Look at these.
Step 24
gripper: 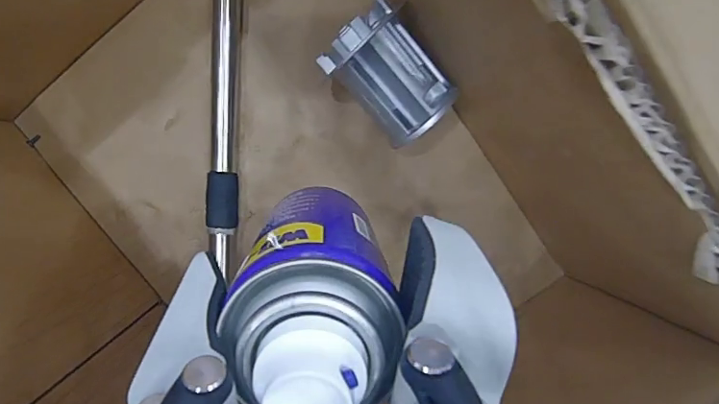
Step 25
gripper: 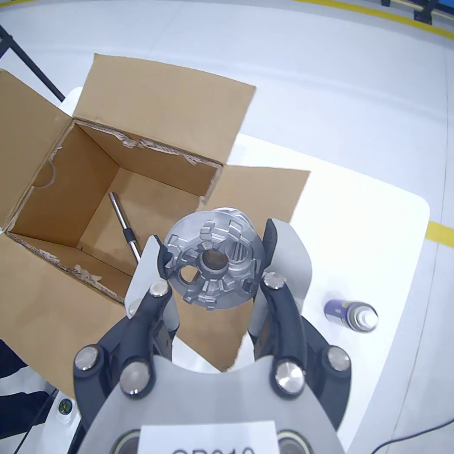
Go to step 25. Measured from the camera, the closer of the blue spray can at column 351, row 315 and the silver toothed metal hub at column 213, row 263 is the silver toothed metal hub.
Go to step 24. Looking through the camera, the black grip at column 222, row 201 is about 27.1 centimetres away.
